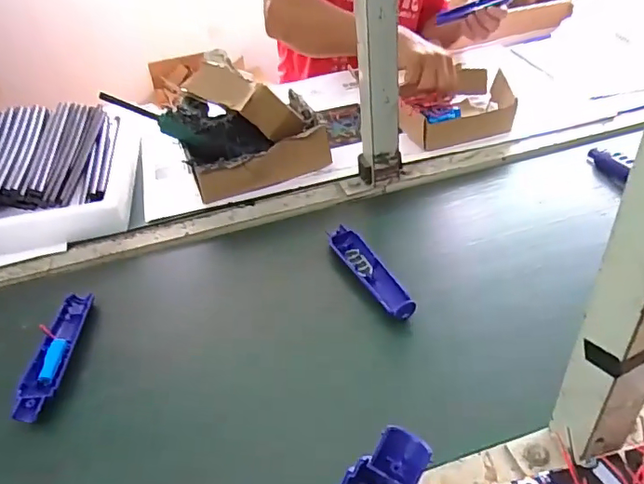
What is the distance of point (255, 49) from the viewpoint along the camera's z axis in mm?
2334

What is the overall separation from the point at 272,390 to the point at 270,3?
0.655 metres

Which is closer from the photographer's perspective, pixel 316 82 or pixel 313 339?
pixel 313 339

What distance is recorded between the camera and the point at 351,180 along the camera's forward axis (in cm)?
77.7

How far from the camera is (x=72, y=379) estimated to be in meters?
0.542

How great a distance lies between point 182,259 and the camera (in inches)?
26.94

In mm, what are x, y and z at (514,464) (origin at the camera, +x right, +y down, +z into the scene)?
(155, 180, 427)

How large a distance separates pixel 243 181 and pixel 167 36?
190.2cm

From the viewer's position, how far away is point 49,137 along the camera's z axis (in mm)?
900

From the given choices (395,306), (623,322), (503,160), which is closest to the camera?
(623,322)

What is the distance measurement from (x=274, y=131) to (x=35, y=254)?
372mm

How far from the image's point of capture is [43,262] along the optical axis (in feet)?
2.316

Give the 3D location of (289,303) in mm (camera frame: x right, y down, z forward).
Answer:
(-43, 84, 715)

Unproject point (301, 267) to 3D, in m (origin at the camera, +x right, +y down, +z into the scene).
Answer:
(-0.029, 0.035, 0.729)

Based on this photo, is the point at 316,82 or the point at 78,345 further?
the point at 316,82

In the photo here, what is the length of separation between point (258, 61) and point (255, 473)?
2028mm

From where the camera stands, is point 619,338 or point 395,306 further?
point 395,306

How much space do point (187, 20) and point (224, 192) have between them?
6.082ft

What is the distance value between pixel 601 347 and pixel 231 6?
2.280m

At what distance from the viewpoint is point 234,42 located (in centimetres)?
229.7

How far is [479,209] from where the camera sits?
2.377 feet

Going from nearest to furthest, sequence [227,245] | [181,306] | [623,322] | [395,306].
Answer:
1. [623,322]
2. [395,306]
3. [181,306]
4. [227,245]

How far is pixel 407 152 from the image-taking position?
0.826m
